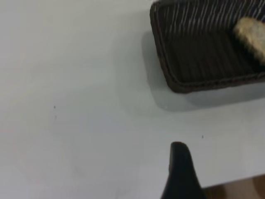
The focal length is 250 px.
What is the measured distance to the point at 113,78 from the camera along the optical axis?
1.773ft

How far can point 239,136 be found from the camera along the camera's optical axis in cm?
49.9

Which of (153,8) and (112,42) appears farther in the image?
(112,42)

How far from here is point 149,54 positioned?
1.865 feet

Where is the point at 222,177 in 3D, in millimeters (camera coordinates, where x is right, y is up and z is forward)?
(158, -136, 464)

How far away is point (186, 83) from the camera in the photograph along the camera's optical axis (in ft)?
1.398

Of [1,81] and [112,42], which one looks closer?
[1,81]

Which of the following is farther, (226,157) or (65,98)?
(65,98)

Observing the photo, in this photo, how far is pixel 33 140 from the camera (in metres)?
0.479

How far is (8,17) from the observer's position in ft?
1.940

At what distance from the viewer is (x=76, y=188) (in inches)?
17.57

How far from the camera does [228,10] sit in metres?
0.535

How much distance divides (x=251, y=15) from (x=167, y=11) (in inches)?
7.79

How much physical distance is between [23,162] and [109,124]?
0.169 m

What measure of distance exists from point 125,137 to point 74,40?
10.01 inches

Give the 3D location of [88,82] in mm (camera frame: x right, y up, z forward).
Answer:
(-99, 42, 534)

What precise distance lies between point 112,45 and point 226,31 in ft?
0.857
